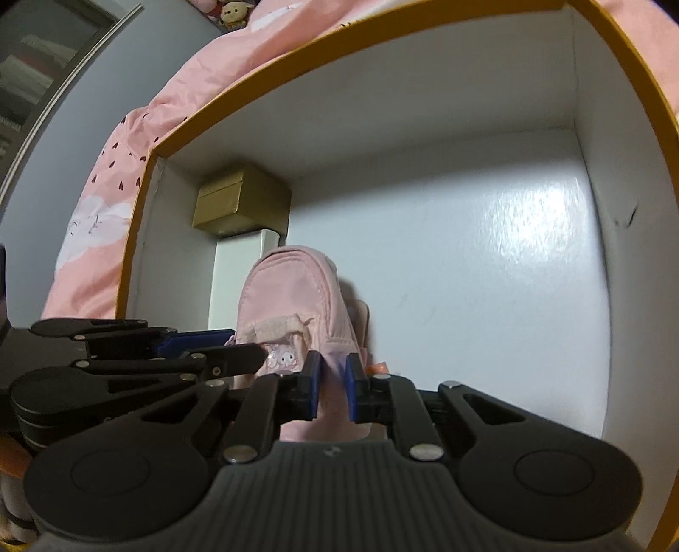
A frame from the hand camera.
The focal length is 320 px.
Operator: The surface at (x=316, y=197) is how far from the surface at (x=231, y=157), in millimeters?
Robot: 76 mm.
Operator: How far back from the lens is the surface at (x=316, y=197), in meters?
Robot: 0.250 m.
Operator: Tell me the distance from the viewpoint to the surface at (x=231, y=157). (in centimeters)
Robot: 22.7 cm.
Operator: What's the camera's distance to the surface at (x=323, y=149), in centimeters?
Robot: 21.8 cm.
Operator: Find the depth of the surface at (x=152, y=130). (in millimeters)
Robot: 407 mm.
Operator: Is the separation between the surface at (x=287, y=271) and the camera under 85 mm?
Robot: No.
